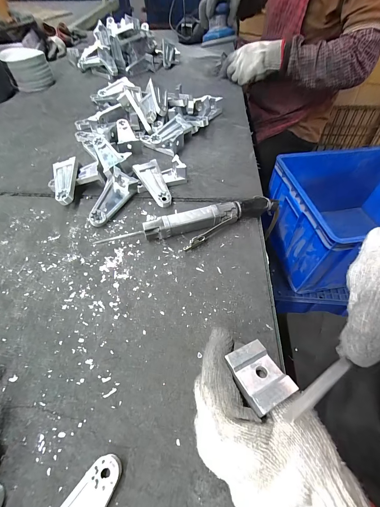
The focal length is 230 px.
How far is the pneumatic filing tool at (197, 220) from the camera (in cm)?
34.5
